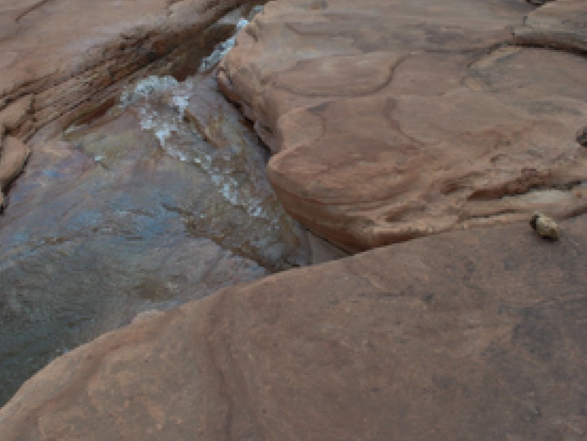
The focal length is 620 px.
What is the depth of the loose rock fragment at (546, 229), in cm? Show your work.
Edges: (530, 227), (558, 227)
Actual size ≈ 8.5 cm
Apparent size = 558 - 530 = 28 px
Distance from the camera = focal length × actual size / apparent size = 620 × 8.5 / 28 = 188.2 cm
